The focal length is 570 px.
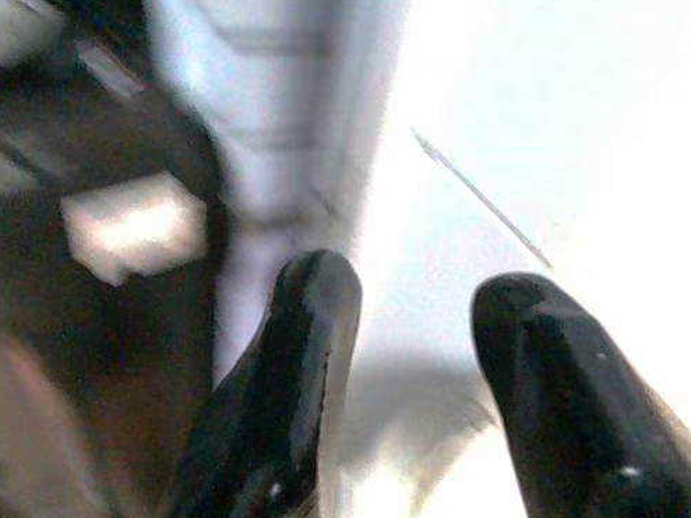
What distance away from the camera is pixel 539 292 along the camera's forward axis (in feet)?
0.27

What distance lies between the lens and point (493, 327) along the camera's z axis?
0.293 ft

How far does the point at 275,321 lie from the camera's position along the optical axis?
0.08 meters

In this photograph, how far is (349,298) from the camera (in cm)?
8.9

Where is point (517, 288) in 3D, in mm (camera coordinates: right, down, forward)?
(27, 5, 87)

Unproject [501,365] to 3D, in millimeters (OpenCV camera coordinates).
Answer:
(24, 16, 86)

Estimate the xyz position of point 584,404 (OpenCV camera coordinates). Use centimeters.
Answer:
(2.7, 1.6, 6.3)

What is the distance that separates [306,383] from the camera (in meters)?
0.07

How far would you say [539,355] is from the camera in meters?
0.07

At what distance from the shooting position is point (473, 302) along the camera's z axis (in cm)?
9.9

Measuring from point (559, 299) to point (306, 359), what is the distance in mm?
38

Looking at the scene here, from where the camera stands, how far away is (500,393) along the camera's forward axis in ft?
0.28

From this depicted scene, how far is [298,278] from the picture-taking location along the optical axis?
0.09 metres
